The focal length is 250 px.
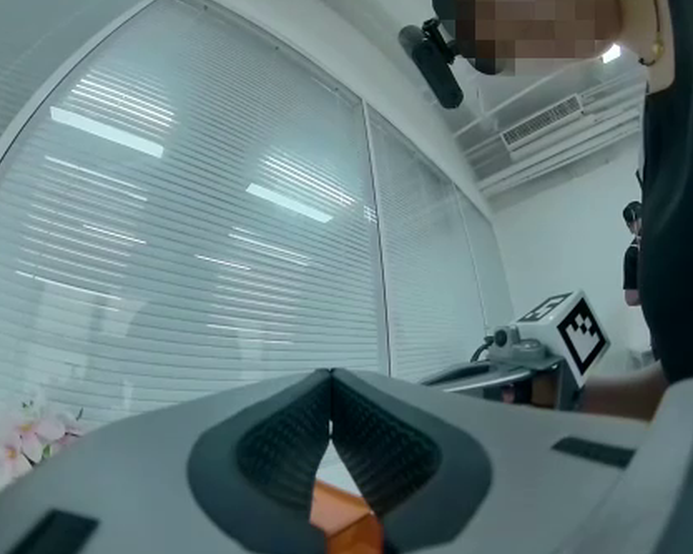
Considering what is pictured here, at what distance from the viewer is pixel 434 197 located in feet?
4.494

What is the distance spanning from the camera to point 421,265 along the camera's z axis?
1060 mm

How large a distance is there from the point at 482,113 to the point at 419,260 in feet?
6.657

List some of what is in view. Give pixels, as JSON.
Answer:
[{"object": "container", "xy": [356, 553]}]

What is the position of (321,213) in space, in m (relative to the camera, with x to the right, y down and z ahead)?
(-0.074, -0.189, 0.729)

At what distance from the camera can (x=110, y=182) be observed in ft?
1.146

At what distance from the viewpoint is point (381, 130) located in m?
1.132

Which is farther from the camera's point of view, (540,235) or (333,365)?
(540,235)

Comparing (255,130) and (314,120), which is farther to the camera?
(314,120)

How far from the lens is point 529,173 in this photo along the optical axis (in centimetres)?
193.2

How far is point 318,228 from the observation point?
70.8 cm

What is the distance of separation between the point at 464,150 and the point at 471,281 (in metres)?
1.723

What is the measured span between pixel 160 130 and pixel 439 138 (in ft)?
6.564

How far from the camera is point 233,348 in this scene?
486 mm

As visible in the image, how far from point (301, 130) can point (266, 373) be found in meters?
0.740

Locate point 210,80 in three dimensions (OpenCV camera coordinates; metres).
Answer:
(-0.390, -0.561, 0.529)

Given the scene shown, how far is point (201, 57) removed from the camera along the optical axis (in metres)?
0.514
